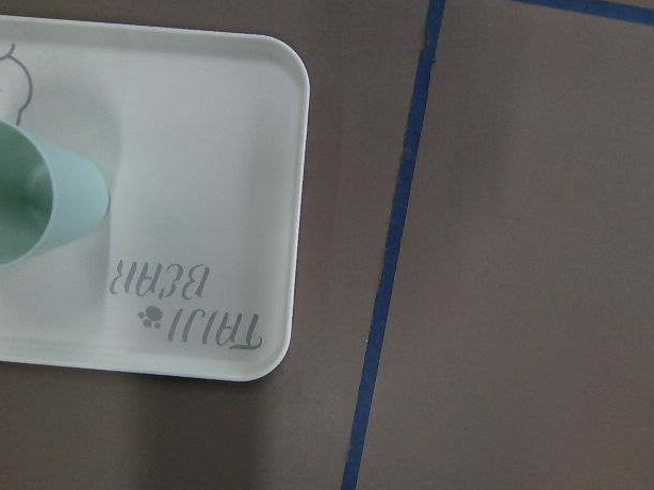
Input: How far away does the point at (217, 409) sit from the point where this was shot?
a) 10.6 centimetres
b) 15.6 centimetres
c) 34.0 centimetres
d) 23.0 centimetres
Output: c
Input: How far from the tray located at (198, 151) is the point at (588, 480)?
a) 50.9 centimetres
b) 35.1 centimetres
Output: b
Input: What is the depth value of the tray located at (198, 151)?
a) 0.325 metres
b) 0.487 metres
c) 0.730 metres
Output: a
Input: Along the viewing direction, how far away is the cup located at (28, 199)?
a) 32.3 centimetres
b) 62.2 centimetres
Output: a
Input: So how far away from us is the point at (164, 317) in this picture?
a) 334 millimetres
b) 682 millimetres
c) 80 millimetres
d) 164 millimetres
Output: a
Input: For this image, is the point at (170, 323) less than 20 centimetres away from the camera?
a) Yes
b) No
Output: b
